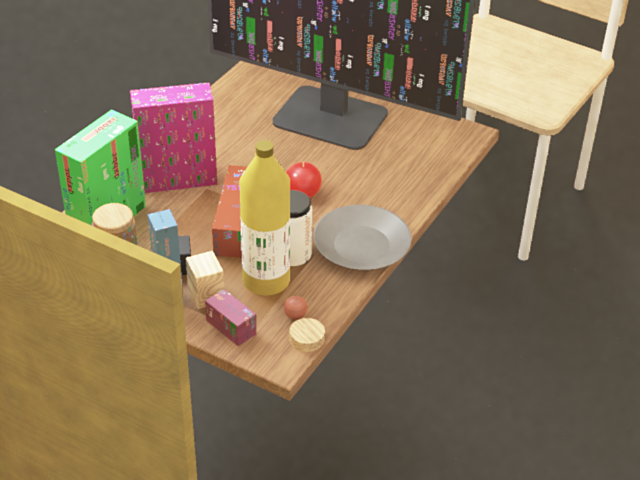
Looking at the monitor seen at (x=351, y=57) and point (x=52, y=188), the one further back is point (x=52, y=188).
Looking through the camera, the box seen at (x=176, y=136) is about 2.31 meters away.
The camera is separated from the plate seen at (x=362, y=237) by 2.29 meters.
From the box seen at (x=176, y=136) to the monitor seen at (x=351, y=57) it is 0.42 meters.
The camera is separated from point (x=39, y=346) by 1.73 meters.
The image puts point (x=388, y=257) at a depth of 2.24 meters.
Measured point to point, the plate seen at (x=362, y=237) and point (x=162, y=167) are 0.42 meters apart.
